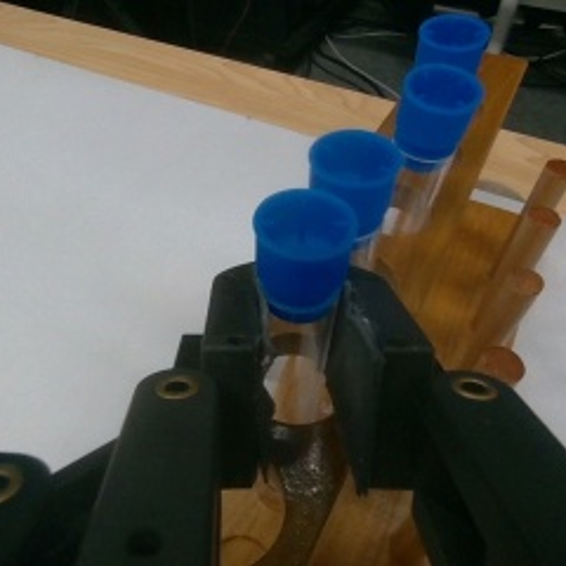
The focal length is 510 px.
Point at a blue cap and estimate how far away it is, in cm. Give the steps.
Location: (303, 220)
Opposite edges: (304, 189), (304, 321)
Apparent size = 321 − 189 = 132 px
True size ≈ 1.9 cm
Distance = focal length × true size / apparent size = 510 × 1.9 / 132 = 7.3 cm
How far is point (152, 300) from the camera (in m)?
0.234
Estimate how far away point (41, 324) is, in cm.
22.8
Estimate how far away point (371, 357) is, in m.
0.073
